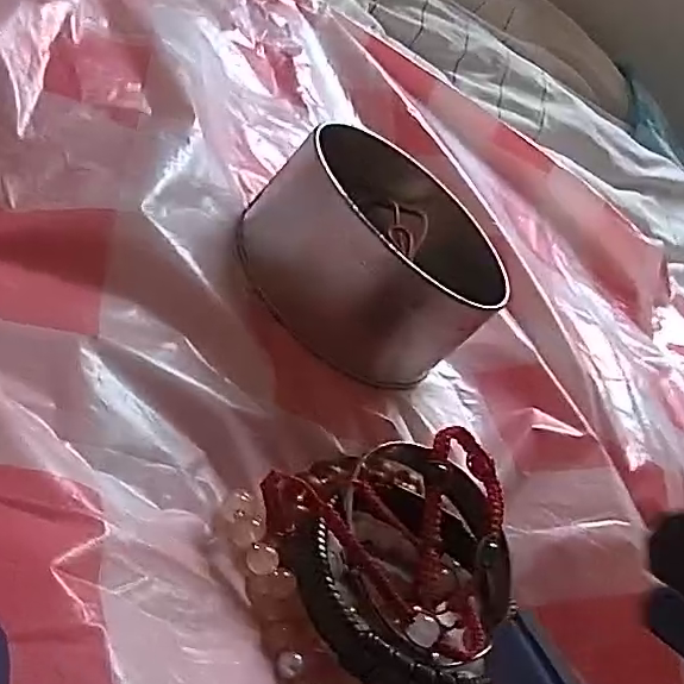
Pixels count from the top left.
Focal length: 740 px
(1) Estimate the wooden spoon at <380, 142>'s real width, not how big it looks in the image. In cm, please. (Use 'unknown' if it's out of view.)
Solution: unknown
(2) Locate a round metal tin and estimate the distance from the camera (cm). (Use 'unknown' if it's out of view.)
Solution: <370, 269>, 23.6 centimeters
